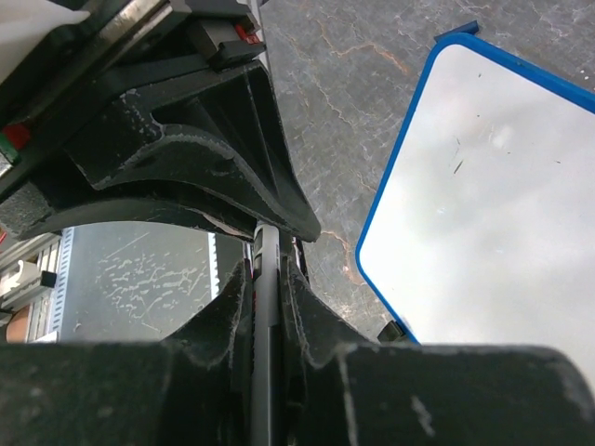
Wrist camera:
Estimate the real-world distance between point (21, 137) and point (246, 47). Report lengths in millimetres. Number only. 77
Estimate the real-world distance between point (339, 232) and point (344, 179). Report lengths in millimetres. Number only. 61
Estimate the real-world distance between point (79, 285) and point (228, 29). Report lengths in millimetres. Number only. 652
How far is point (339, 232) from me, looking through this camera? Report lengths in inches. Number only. 16.7
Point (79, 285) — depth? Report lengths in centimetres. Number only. 65.5
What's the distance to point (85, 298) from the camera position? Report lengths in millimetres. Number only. 633
